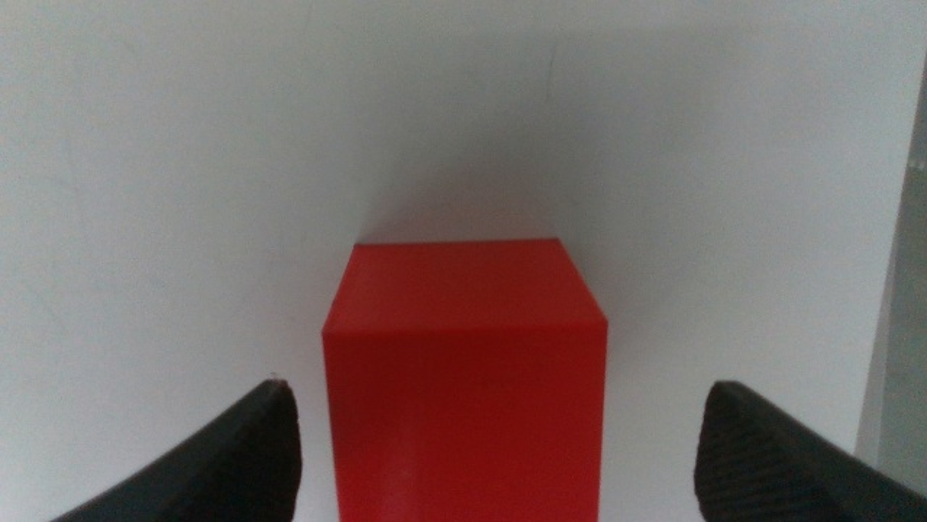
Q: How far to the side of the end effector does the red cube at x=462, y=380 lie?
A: left: 7 mm
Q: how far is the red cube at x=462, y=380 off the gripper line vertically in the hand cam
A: up: 10 mm
